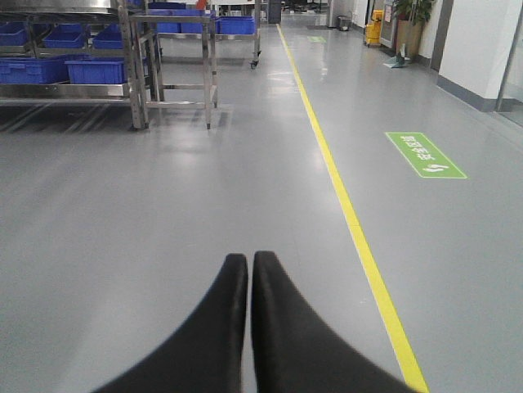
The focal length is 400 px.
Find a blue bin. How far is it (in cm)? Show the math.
Pixel: (95, 70)
Endpoints: (69, 70), (124, 70)
Apparent size = 124 − 69 = 55 px
Physical size ≈ 34.8 cm
Distance = focal length × physical size / apparent size = 400 × 34.8 / 55 = 253.1 cm
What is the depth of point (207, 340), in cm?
7.3
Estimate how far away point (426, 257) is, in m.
1.637
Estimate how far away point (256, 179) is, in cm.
223.8
